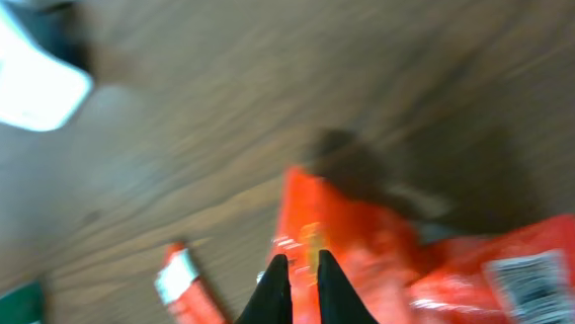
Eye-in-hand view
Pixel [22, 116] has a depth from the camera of 34.6 centimeters.
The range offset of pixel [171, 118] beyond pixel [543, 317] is 15.4 centimeters.
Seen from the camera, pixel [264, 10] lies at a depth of 25.5 centimeters.
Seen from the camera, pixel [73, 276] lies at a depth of 32.5 centimeters.
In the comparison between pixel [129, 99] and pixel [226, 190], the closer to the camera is pixel [226, 190].
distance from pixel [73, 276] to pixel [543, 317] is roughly 37.4 centimeters
